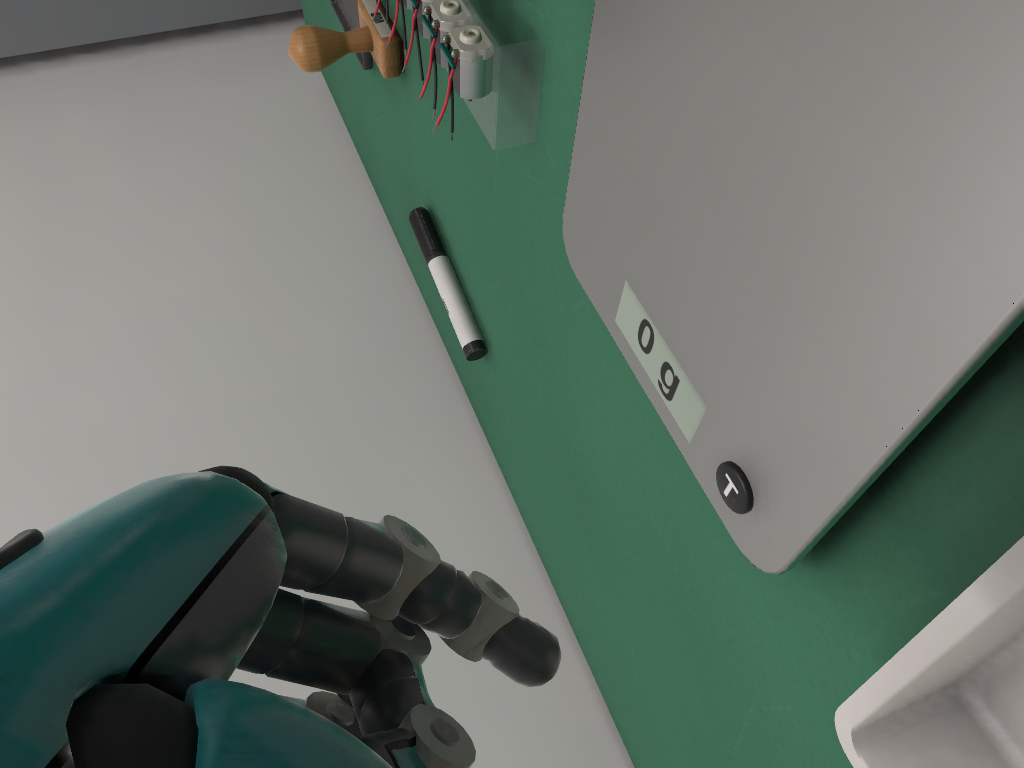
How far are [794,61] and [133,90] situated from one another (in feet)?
3.198

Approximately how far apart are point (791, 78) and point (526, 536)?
1.704 feet

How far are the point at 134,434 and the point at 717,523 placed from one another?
0.554 m

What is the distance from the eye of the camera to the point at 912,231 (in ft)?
0.538

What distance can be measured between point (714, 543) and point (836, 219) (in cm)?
18.2

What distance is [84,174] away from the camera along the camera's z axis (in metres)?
0.872

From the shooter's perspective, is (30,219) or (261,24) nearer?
(30,219)

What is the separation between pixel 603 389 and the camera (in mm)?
399

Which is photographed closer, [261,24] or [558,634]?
[558,634]

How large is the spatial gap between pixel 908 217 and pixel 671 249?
10.0 centimetres

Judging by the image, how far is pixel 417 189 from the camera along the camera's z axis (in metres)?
0.660

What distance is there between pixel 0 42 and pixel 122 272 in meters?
0.376

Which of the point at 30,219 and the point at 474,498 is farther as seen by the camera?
the point at 30,219

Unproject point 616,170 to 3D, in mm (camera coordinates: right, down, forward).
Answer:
(37, -75, 279)

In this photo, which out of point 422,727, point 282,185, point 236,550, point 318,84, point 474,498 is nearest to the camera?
point 236,550

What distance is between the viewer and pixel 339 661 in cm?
10.2

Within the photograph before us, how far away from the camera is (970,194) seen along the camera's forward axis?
149mm

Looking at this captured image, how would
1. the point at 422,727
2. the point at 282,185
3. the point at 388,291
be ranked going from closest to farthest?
1. the point at 422,727
2. the point at 388,291
3. the point at 282,185

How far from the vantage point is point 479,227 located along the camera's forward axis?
52.2cm

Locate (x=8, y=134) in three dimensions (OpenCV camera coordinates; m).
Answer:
(-0.569, -0.282, 0.901)

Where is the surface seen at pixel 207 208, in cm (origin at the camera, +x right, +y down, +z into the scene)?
(-32.6, -18.8, 85.4)

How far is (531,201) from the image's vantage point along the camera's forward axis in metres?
0.418

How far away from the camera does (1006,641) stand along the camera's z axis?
0.607 ft
